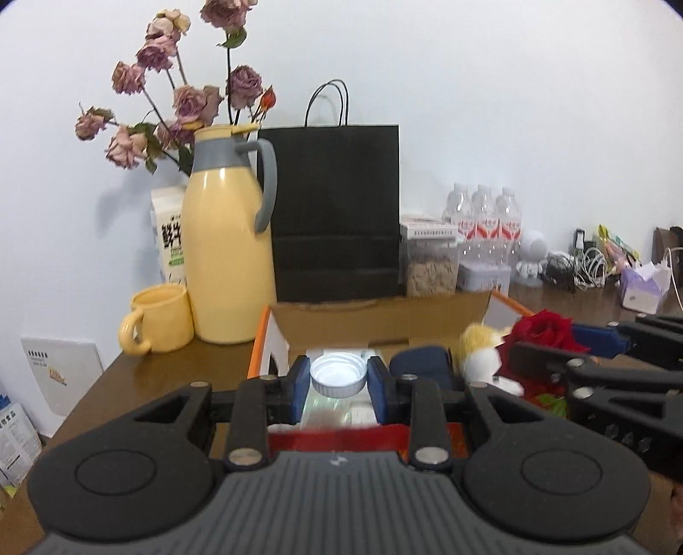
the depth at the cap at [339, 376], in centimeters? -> The depth is 13.4 cm.
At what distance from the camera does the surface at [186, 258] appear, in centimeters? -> It's 42.5 cm away.
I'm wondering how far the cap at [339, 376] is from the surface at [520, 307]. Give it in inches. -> It comes to 13.3 in.
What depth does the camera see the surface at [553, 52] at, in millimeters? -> About 546 mm from the camera.
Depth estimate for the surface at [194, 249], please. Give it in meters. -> Looks like 0.411 m.
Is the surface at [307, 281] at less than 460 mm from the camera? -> nope
